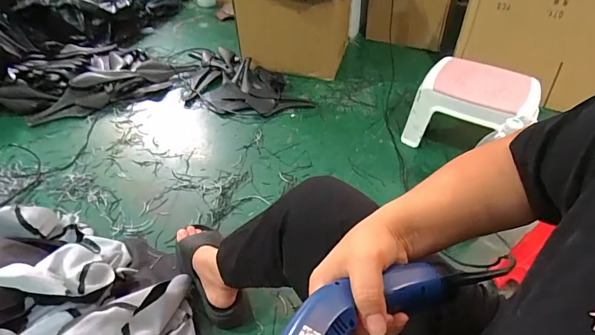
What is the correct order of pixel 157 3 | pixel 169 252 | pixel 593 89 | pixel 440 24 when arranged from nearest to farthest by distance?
pixel 169 252 < pixel 593 89 < pixel 440 24 < pixel 157 3

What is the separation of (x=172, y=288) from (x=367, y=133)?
72.4 cm

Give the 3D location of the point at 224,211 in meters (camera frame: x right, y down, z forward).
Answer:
(-0.189, 0.113, 0.999)

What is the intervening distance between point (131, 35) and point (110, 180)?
821 millimetres

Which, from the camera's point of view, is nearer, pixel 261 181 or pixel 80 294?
pixel 80 294

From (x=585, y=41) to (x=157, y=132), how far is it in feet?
4.421

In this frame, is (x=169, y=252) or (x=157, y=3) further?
(x=157, y=3)

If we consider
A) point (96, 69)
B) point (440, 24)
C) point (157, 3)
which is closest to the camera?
point (96, 69)

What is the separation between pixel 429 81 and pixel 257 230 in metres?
0.718

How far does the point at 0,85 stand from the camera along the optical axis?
1.206 meters

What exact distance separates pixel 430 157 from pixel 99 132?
1.011 metres

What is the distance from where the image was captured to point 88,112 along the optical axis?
49.93 inches

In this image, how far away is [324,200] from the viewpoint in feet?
1.675

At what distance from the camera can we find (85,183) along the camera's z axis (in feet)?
3.480

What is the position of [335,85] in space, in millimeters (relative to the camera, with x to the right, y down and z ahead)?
(137, -294, 1383)

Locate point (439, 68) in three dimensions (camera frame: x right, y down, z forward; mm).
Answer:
(404, -284, 1101)

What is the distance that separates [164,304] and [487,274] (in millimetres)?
573

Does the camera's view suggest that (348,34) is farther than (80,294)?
Yes

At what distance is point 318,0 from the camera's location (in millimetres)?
1211

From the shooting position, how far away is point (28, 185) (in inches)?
41.40

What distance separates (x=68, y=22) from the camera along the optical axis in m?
1.484

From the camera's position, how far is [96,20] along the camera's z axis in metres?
1.505

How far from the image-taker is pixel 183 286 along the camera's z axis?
783 mm
